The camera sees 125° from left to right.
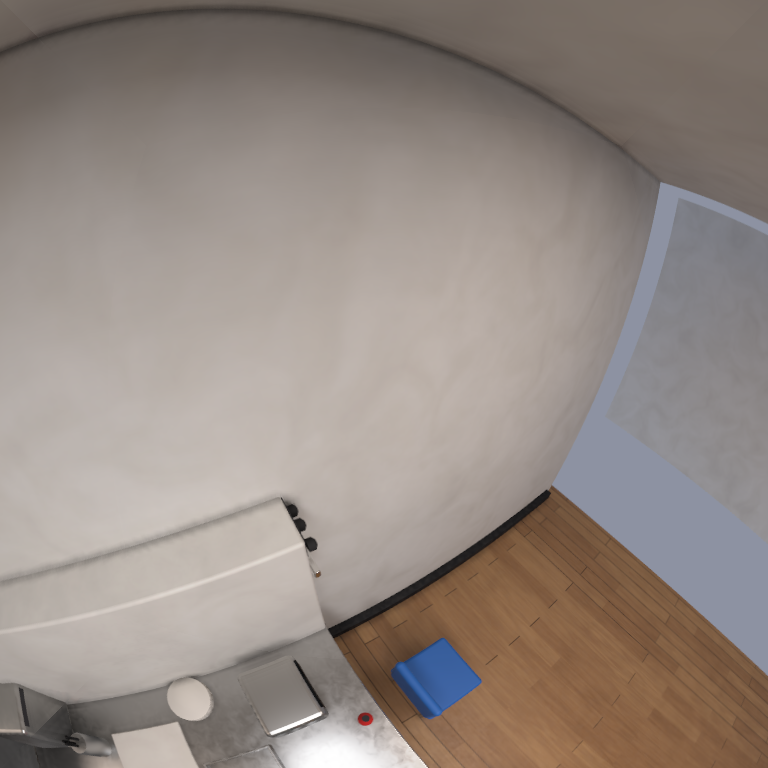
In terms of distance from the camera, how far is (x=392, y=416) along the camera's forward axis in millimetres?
1287

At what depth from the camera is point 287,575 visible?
1.065m

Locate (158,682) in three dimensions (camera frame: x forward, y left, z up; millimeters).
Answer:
(1030, 1115, -1476)

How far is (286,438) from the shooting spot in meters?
1.054

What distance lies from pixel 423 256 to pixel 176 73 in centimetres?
81.6

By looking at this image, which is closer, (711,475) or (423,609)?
(423,609)

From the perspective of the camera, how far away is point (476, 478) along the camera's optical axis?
205.6 cm

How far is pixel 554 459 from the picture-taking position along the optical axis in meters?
2.977

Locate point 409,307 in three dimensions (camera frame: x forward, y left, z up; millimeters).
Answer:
(1065, -79, 236)

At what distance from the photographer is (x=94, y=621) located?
66.0cm

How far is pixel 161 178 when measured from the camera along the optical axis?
1.700ft

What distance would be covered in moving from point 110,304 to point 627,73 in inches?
52.17

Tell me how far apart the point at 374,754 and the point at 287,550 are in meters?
1.215

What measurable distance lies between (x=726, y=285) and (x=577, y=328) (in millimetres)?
3201

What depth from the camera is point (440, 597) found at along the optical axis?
8.312ft

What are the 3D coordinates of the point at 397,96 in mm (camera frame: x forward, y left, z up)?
(675, -34, 719)

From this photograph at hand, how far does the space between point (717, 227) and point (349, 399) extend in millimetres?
4746

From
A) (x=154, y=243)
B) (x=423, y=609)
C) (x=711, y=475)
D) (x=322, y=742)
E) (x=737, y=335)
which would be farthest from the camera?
(x=711, y=475)

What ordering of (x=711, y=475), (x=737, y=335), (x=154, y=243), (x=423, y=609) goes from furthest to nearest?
(x=711, y=475) > (x=737, y=335) > (x=423, y=609) > (x=154, y=243)

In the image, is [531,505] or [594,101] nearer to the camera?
[594,101]

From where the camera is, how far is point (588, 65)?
51.3 centimetres

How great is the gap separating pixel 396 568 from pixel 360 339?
1788mm
